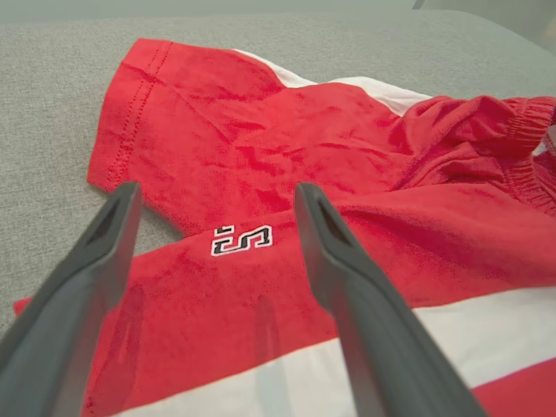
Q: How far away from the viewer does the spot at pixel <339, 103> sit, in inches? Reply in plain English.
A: Depth: 9.2 inches.
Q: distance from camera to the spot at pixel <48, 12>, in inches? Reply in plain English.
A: That's 19.5 inches.
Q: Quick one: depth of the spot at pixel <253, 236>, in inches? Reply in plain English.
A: Depth: 6.1 inches.
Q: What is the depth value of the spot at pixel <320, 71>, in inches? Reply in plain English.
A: About 12.1 inches.
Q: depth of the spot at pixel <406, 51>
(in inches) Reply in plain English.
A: Looks like 15.3 inches.
